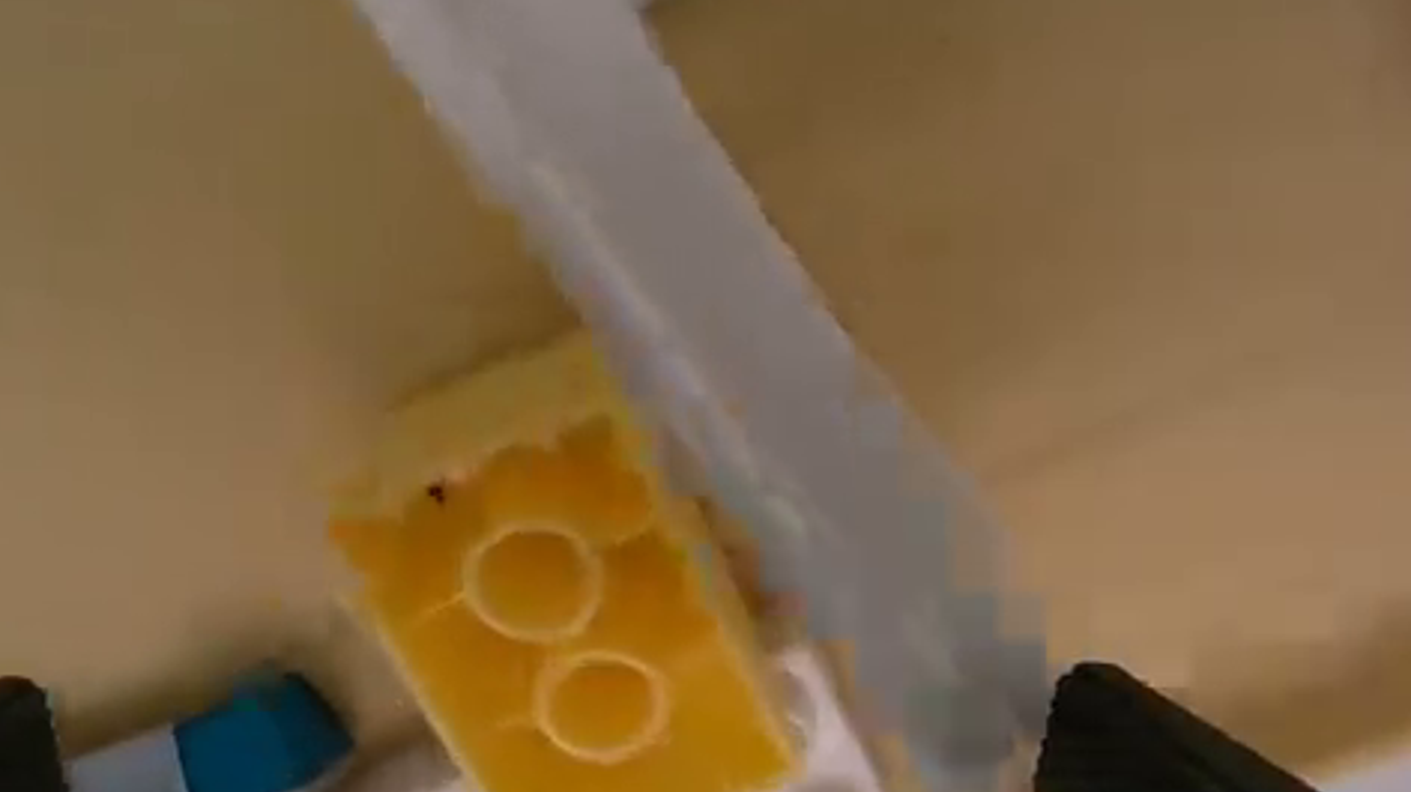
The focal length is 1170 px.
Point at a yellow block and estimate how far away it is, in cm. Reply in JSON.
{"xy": [557, 611], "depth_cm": 11.6}
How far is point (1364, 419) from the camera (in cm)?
12.8
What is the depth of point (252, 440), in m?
0.13
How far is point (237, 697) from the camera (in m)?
0.14
